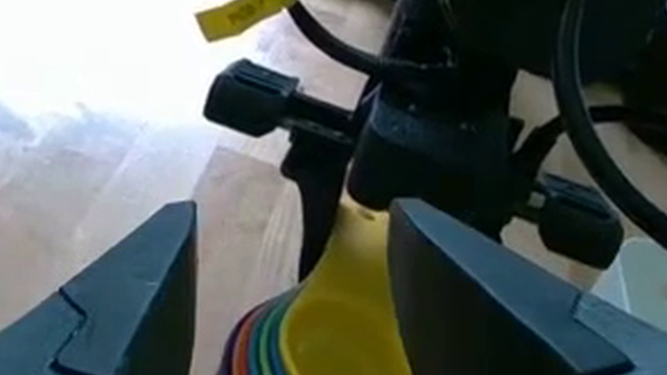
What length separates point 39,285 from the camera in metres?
0.347

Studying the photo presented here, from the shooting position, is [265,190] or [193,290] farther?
[265,190]

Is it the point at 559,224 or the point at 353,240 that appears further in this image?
the point at 559,224

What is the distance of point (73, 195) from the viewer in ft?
1.293

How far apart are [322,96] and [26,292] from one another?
0.270 m

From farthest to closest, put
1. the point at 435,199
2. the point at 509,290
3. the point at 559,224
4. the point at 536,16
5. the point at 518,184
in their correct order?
the point at 559,224
the point at 518,184
the point at 435,199
the point at 536,16
the point at 509,290

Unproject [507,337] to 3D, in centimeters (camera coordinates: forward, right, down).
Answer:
(7.5, 1.6, 1.4)

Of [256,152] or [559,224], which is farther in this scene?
[256,152]

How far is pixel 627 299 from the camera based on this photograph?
1.324ft

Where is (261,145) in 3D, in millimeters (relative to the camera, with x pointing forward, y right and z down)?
(477, -48, -28)

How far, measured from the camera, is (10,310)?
333 millimetres

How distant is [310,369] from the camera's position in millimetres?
281

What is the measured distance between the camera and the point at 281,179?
0.461 m

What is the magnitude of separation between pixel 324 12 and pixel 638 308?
34.7cm

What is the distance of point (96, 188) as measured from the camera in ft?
1.324

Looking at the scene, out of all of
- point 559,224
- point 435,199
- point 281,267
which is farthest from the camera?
point 281,267

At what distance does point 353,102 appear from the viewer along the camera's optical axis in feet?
1.791

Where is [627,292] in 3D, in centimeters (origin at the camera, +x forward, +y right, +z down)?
(40.3, 14.7, 5.2)

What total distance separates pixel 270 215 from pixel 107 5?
226 millimetres

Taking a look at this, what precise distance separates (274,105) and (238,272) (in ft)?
0.399

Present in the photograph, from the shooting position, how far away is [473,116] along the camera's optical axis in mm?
266

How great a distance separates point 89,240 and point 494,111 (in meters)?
0.221

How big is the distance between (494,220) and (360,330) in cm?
6.2
